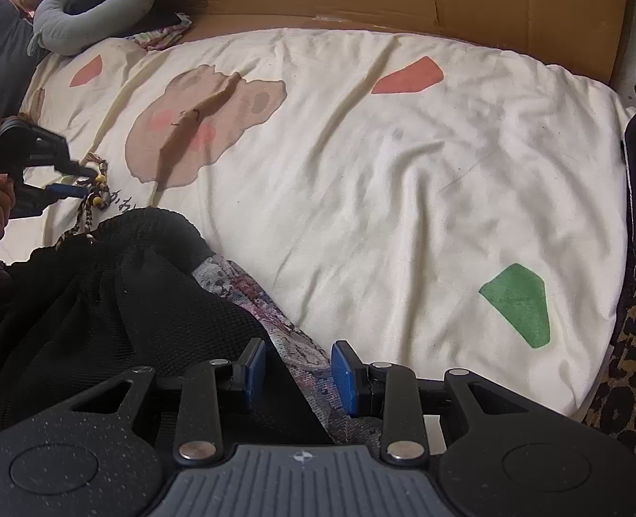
how far away is the surface at (324, 277) from the surface at (230, 14)
Measure in centimetres. A rough figure will do.
The distance from the surface at (230, 14) to the surface at (324, 277) is 62 cm.
Work out how far the surface at (576, 384) is from the camera's viewpoint. Measure in centimetres. A rough figure will do.
The surface at (576, 384) sits 16 cm from the camera.
Compared with the surface at (157, 174), is the surface at (521, 135) farther from the camera?
no
